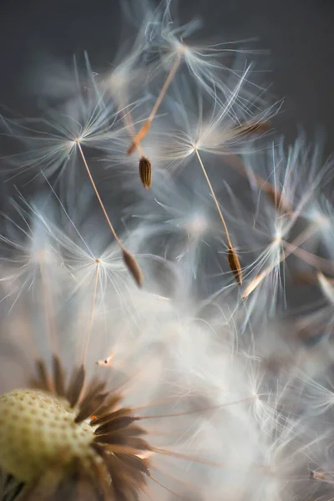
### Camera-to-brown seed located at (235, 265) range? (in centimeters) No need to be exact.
7 centimeters, roughly.

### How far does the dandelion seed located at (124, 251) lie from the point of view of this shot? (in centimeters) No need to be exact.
I'd estimate 7 centimeters.

